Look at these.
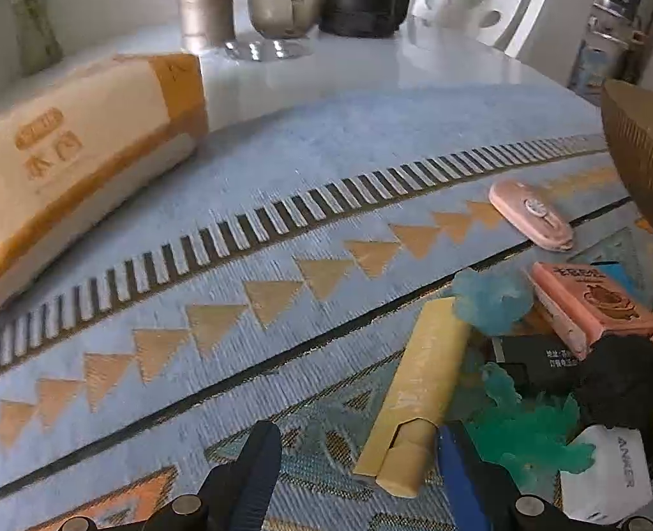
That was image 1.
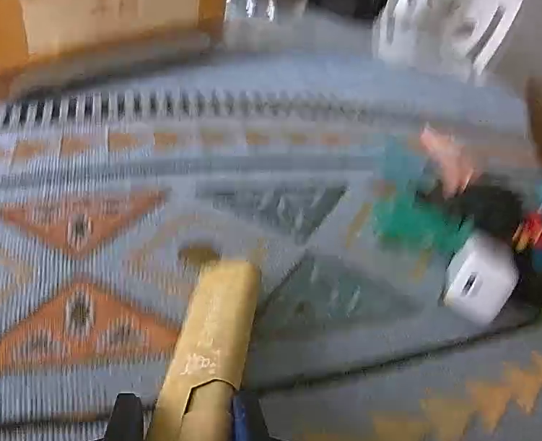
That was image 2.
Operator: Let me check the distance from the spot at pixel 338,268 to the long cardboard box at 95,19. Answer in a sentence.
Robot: The estimated distance from the long cardboard box at 95,19 to the spot at pixel 338,268 is 8.6 inches.
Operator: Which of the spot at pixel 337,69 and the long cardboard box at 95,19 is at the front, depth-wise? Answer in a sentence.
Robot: Depth-wise, of the spot at pixel 337,69 and the long cardboard box at 95,19, the nearer is the long cardboard box at 95,19.
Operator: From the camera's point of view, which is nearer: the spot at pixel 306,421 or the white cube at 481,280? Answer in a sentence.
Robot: For the spot at pixel 306,421 versus the white cube at 481,280, closer to the camera is the spot at pixel 306,421.
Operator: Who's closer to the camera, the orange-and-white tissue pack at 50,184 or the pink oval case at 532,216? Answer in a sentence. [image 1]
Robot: Of the pink oval case at 532,216 and the orange-and-white tissue pack at 50,184, the one nearer the lens is the orange-and-white tissue pack.
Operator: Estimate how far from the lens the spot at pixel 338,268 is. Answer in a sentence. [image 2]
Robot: By my estimate, the spot at pixel 338,268 is 7.6 inches from the camera.
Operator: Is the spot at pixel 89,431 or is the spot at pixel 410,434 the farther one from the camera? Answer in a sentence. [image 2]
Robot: Comparing how far the spot at pixel 89,431 and the spot at pixel 410,434 are from the camera, the farther is the spot at pixel 410,434.
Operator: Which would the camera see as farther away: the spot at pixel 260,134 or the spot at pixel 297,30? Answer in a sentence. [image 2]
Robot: Of the pair the spot at pixel 260,134 and the spot at pixel 297,30, the one farther out is the spot at pixel 297,30.
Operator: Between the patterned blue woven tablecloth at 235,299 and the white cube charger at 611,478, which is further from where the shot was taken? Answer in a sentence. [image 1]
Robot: Comparing how far the white cube charger at 611,478 and the patterned blue woven tablecloth at 235,299 are from the camera, the farther is the patterned blue woven tablecloth.
